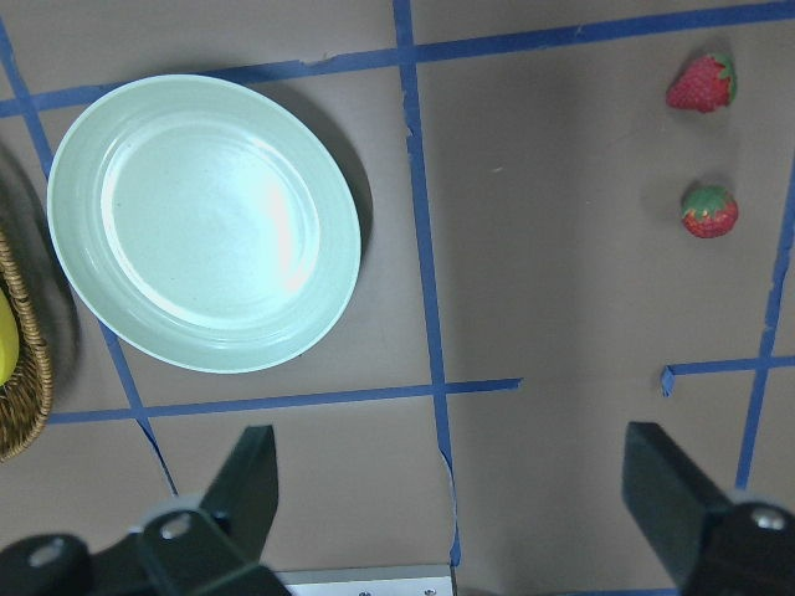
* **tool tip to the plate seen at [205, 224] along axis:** 0.23 m
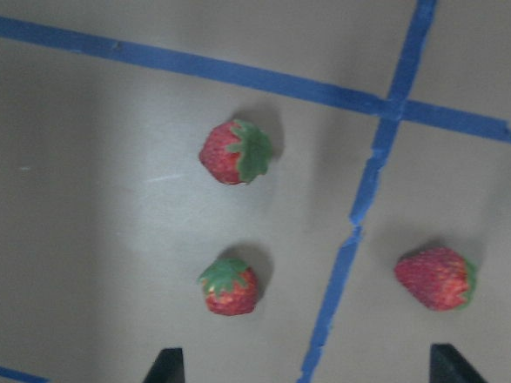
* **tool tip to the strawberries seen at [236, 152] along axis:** 0.03 m
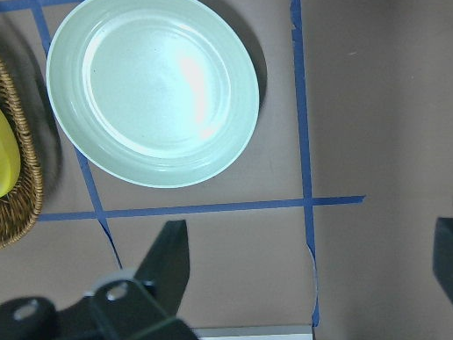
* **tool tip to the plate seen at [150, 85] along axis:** 0.24 m
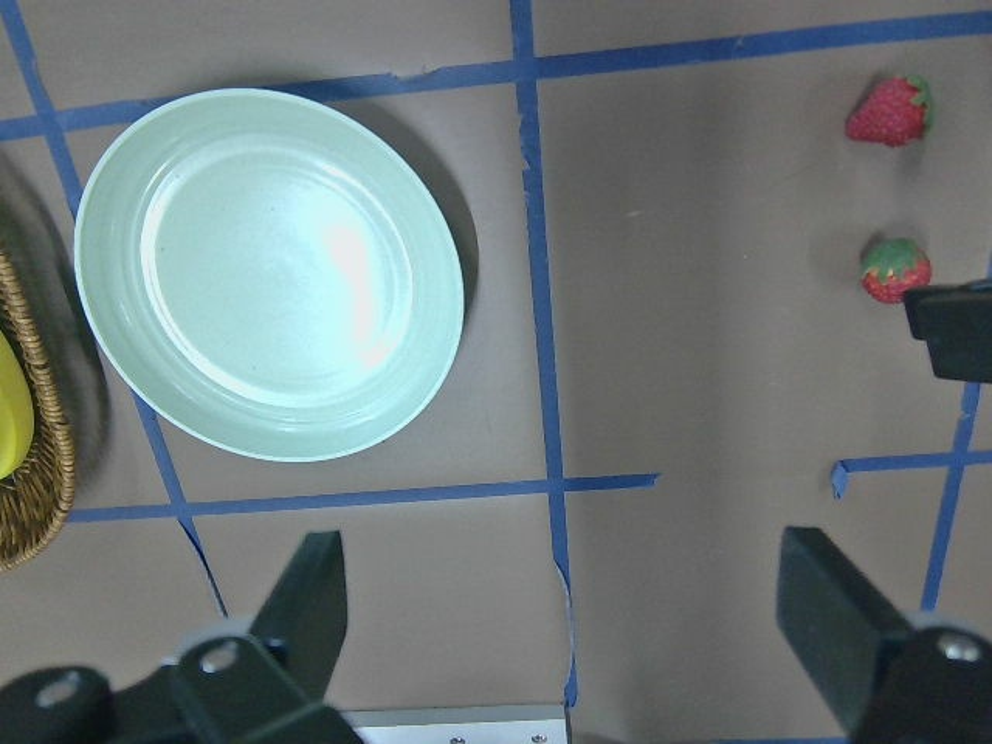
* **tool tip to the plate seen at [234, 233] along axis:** 0.23 m
